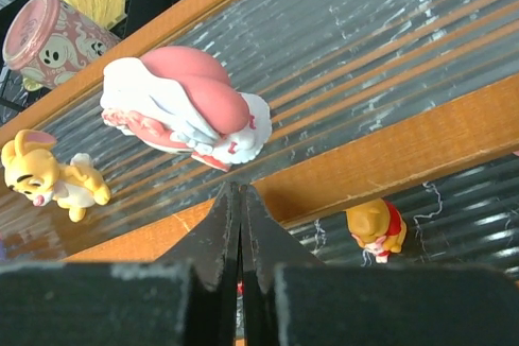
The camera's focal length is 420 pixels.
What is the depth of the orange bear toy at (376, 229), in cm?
25.0
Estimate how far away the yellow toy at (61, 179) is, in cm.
19.7
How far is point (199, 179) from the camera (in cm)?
18.4
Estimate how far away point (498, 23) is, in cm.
13.8
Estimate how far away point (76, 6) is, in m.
0.59
